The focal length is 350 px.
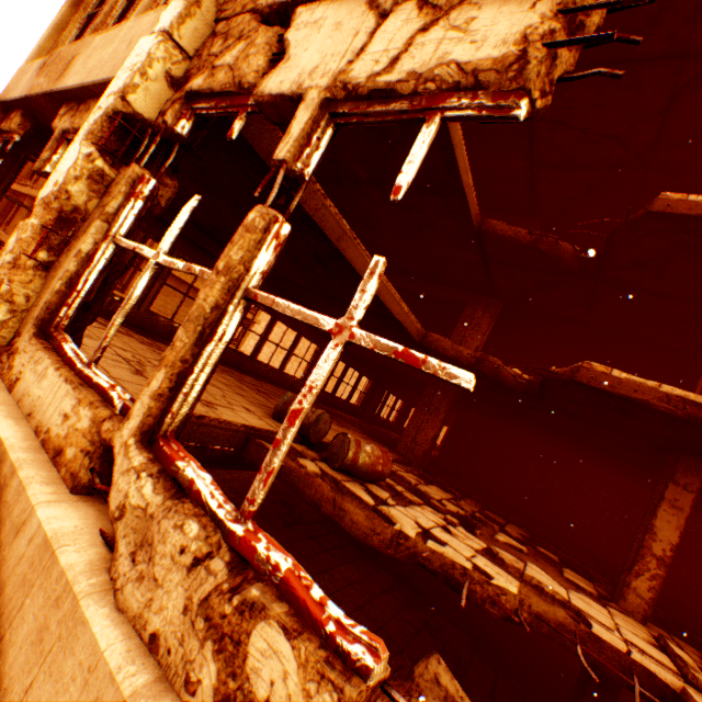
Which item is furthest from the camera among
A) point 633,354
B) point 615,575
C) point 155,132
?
point 633,354

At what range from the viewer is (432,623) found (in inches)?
332

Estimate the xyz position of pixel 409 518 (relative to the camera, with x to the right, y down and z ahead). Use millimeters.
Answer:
(762, 2172, 4559)

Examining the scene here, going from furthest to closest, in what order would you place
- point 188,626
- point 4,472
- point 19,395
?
point 19,395, point 4,472, point 188,626

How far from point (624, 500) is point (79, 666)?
1541cm

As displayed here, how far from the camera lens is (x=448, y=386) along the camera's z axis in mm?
10836

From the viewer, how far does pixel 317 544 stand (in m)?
9.35

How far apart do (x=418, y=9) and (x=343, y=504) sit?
4332 mm

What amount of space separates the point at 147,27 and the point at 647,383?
6865 millimetres

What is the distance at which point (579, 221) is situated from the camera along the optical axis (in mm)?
10562

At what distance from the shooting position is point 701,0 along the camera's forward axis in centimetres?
534

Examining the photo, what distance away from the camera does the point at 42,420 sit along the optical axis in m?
1.84

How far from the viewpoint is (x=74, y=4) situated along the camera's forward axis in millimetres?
5410

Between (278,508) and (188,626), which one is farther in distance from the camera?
(278,508)

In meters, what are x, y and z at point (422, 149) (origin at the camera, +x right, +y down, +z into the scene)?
(0.29, -0.80, 1.39)

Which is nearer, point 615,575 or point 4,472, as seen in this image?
point 4,472

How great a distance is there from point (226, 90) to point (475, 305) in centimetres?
1028

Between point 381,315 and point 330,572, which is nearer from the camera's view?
point 381,315

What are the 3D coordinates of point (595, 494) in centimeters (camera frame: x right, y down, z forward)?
(856, 502, 1231)

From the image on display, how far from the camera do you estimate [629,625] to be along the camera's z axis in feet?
15.6

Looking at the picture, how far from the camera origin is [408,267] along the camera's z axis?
12.0m

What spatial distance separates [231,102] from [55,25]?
5.93 metres

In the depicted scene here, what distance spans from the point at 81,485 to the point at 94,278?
4.75 feet
